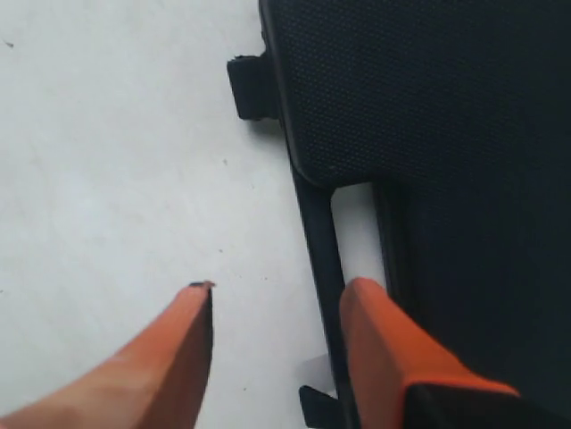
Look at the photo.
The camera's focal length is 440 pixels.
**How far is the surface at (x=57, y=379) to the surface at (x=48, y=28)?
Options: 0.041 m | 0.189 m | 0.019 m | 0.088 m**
0.189 m

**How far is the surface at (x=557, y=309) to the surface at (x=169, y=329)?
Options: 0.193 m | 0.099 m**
0.193 m

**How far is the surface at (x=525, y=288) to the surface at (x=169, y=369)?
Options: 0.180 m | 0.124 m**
0.180 m

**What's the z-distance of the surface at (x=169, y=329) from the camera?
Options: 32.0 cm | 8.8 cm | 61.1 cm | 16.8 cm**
8.8 cm

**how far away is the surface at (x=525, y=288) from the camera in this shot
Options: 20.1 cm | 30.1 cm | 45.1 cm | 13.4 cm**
20.1 cm

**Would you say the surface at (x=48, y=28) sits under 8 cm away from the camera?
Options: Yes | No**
No

